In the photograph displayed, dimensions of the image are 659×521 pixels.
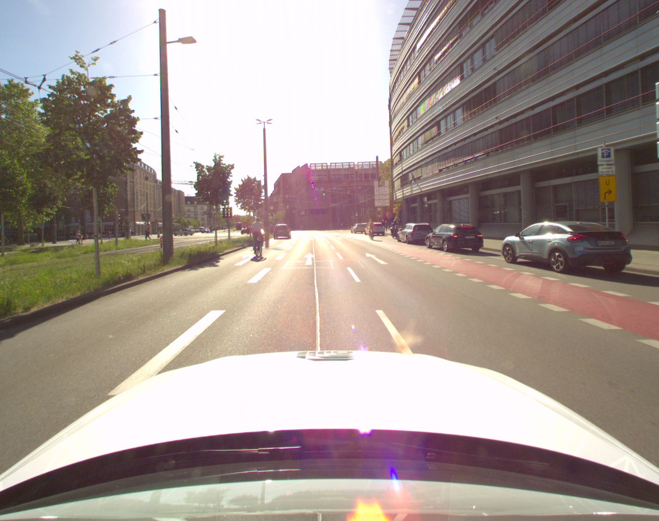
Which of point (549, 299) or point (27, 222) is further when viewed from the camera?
point (27, 222)

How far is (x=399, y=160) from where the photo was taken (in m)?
44.5

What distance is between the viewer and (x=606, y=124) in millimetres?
15098

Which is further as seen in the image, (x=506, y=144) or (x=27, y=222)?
(x=27, y=222)

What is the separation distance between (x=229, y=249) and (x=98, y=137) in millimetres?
11307

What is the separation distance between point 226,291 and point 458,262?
8.88 meters

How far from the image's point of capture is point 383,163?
7398 centimetres

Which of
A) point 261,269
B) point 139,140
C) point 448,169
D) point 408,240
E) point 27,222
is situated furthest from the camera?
point 27,222

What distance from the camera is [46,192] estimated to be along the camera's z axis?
37.2 meters

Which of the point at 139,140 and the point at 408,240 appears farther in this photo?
the point at 408,240

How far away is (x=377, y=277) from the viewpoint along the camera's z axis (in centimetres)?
984

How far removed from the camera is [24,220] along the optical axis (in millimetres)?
45374

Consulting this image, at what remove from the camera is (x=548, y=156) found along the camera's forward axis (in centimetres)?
1854

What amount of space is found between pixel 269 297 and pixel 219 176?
14149 millimetres

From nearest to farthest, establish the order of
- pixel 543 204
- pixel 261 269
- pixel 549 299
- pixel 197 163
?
pixel 549 299 < pixel 261 269 < pixel 197 163 < pixel 543 204

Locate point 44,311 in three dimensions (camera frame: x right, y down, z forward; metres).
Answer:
(-4.92, 0.86, 5.94)

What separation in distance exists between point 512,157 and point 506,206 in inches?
169

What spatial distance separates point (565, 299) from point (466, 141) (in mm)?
22662

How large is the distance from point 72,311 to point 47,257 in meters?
18.3

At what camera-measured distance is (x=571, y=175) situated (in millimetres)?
18731

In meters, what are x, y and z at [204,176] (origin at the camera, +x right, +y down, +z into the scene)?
(-7.33, -4.86, 19.59)

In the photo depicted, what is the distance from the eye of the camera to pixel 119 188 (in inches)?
360

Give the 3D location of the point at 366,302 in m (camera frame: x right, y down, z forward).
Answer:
(0.70, 0.77, 6.77)
